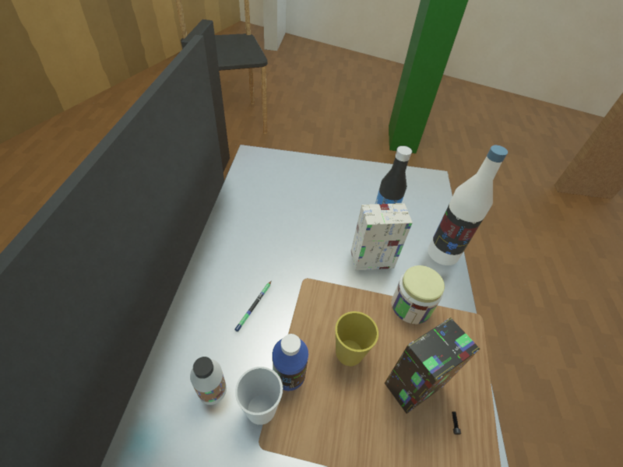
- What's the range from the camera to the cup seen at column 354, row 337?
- 703 mm.
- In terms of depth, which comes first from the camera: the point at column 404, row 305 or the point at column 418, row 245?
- The point at column 404, row 305.
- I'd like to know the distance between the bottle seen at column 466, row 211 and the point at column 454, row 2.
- 1444 mm.
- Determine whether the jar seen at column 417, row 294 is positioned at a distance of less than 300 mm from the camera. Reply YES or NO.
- NO.
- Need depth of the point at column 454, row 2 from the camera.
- 1685 mm.
